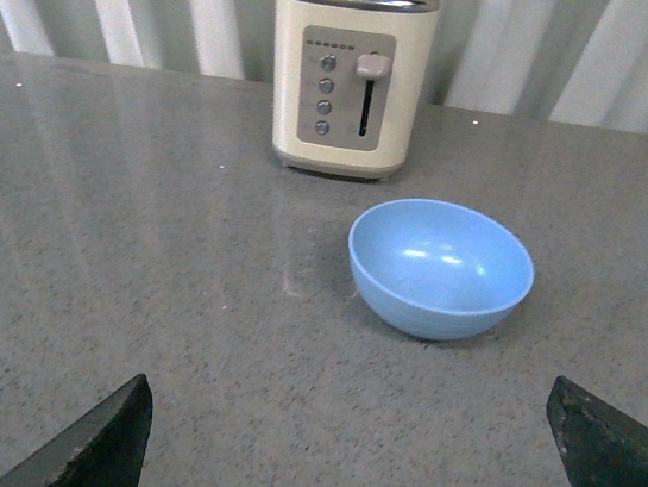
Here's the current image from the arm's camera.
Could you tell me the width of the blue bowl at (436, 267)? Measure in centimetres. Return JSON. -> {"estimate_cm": 13.0}
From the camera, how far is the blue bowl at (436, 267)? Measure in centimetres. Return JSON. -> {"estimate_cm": 40.3}
